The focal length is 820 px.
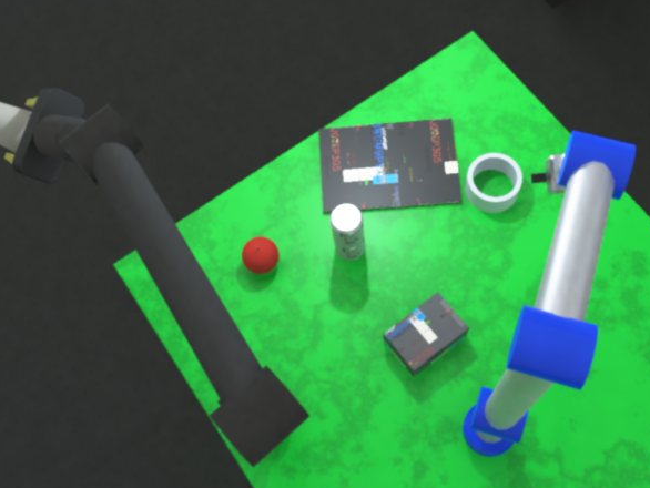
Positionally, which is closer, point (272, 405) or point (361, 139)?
point (272, 405)

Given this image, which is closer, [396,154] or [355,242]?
[355,242]

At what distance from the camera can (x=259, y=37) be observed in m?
2.714

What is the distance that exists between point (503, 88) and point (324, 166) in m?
0.366

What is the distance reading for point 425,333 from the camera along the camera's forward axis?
1323 millimetres

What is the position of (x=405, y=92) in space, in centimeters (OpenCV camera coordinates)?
(15.0, -28.3, 153.8)

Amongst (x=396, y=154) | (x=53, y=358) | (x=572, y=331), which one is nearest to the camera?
(x=572, y=331)

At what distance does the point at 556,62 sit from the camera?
2.590m

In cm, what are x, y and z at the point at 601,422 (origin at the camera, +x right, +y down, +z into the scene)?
(43.5, 28.0, 129.6)

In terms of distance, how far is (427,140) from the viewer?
4.877ft

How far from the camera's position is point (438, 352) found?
131.1cm

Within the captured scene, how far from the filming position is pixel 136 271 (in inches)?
57.13

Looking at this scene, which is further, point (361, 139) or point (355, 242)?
point (361, 139)

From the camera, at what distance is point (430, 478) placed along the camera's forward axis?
128.6cm

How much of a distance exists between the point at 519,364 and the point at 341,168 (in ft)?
2.574

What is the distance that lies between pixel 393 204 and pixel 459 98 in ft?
0.827

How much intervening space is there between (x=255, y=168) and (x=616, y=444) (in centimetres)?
152.5

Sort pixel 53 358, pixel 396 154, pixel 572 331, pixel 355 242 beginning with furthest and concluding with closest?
pixel 53 358 → pixel 396 154 → pixel 355 242 → pixel 572 331

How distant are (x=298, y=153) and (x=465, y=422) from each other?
1.851 ft

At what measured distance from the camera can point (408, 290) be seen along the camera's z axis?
139.9 cm

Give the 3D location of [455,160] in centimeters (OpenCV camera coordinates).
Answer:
(23.3, -14.9, 146.8)

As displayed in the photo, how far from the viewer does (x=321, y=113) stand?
8.501 feet

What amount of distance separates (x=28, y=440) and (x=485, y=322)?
4.880 feet
